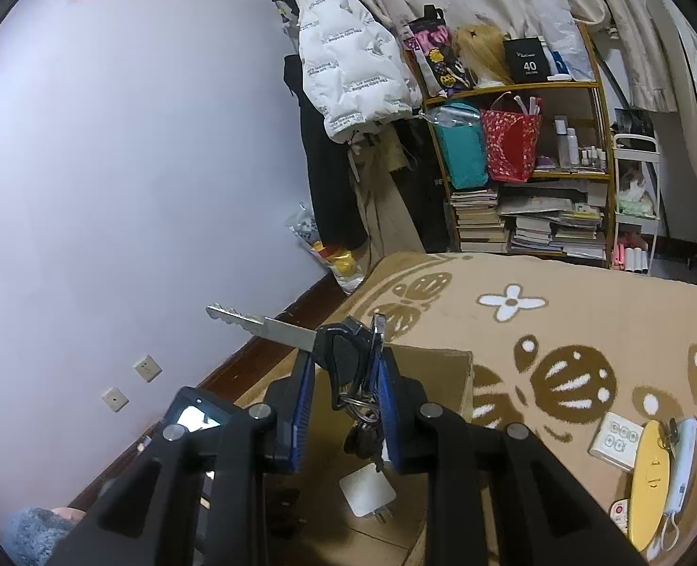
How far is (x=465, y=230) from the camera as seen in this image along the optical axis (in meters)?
1.119

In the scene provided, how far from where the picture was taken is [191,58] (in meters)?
0.795

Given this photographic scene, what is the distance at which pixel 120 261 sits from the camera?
797 mm

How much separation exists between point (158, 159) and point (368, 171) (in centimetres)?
82.2

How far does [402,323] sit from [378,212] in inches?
31.28

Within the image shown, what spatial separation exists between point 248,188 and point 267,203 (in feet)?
0.364

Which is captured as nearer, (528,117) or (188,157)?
(528,117)

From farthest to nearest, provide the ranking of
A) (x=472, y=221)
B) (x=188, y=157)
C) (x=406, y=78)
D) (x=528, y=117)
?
1. (x=472, y=221)
2. (x=188, y=157)
3. (x=406, y=78)
4. (x=528, y=117)

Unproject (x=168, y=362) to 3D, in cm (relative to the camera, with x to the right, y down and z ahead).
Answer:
(-72.1, 32.0, 96.3)

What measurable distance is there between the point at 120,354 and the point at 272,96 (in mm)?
1268

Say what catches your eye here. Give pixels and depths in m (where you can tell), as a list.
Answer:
- box (439,374): 0.270 m
- cluttered bookshelf (523,178): 0.815 m
- keys (347,355): 0.118 m
- white switch panel (619,440)
- tan patterned carpet (579,327): 0.305 m

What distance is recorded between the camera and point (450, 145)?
2.966 ft

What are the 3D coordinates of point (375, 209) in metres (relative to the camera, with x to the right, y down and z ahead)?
(0.112, -0.304, 1.167)

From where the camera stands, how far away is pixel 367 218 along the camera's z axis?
1.179 meters

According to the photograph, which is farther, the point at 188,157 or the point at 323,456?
the point at 188,157

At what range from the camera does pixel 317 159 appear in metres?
1.048

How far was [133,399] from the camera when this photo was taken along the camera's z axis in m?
0.843

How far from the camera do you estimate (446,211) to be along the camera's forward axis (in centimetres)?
115.6
